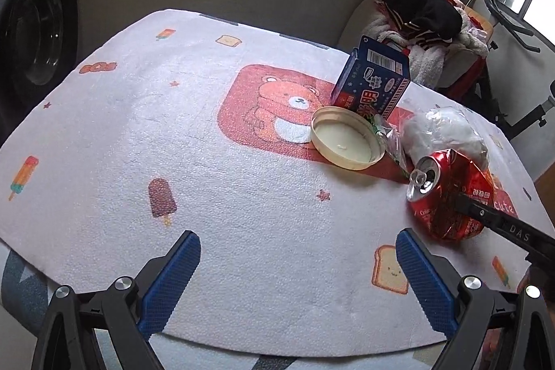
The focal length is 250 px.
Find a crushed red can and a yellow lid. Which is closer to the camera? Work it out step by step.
Crushed red can: at (443, 175), depth ≈ 22.0 cm
Yellow lid: at (342, 135), depth ≈ 29.5 cm
Depths: 22.0 < 29.5
Closer to the camera: crushed red can
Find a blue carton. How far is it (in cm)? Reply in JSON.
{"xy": [375, 76], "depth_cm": 28.2}
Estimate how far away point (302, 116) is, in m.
0.298
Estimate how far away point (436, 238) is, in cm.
22.7
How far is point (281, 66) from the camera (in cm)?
37.1
